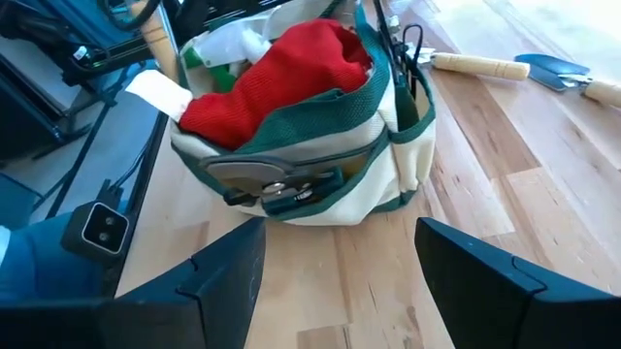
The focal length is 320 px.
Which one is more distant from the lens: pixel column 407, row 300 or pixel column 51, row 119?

Of pixel column 407, row 300 and pixel column 51, row 119, the one farther from the camera is pixel column 51, row 119.

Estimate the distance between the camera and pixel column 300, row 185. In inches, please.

Pixel column 300, row 185 appears at a camera distance of 7.3 in.

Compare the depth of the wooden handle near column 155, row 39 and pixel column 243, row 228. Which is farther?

Measured from the camera, the farther of the wooden handle near column 155, row 39 and pixel column 243, row 228 is the wooden handle near column 155, row 39.

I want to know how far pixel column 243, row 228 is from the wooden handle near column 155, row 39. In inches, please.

The wooden handle near column 155, row 39 lies at a distance from pixel column 243, row 228 of about 7.7 in.

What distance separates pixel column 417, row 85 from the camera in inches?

As far as I can tell, pixel column 417, row 85 is 8.2 in from the camera.

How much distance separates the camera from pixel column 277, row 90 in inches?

Pixel column 277, row 90 appears at a camera distance of 7.3 in.

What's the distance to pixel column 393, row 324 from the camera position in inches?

Pixel column 393, row 324 appears at a camera distance of 8.5 in.

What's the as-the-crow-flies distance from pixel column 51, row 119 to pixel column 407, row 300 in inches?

Measured in 3D, the distance from pixel column 51, row 119 to pixel column 407, row 300 is 126.5 in.

